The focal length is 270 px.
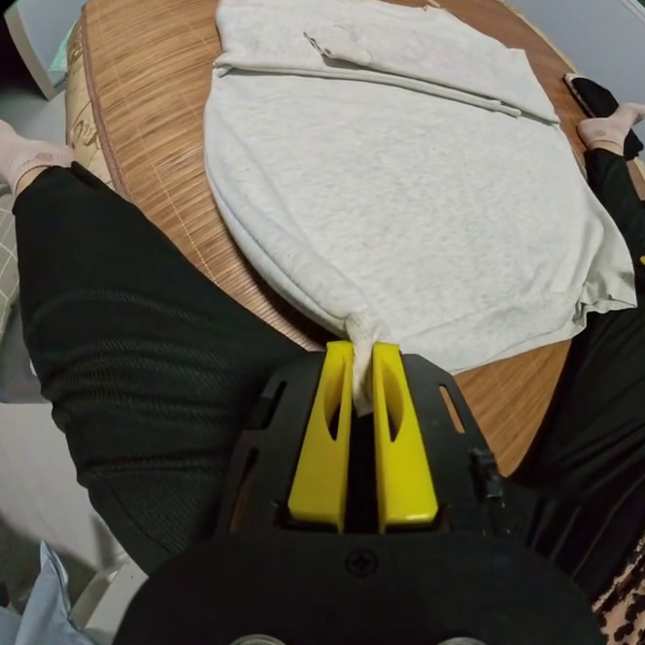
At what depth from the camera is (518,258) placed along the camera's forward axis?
0.325 meters

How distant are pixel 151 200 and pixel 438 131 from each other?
15.92 inches

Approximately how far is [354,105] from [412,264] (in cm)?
25.3

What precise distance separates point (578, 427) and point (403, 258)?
0.371 meters

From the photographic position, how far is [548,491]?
0.259m

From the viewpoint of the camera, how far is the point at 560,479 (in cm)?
25.7

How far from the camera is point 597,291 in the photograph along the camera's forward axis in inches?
12.50

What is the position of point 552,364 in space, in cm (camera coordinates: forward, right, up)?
(32.9, 35.9, -5.9)

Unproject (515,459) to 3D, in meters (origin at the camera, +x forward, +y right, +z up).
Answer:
(0.299, 0.277, -0.197)

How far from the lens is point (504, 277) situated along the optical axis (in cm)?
31.4

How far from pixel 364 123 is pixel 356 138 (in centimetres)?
3.5

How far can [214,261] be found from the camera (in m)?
0.279

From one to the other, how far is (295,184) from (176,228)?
0.140 metres

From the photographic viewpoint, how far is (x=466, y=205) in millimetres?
326

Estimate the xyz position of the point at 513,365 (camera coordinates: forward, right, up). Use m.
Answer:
(0.316, 0.262, -0.055)

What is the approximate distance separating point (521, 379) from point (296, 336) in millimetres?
314

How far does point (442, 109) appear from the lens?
0.354 metres

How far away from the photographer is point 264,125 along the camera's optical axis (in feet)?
0.967
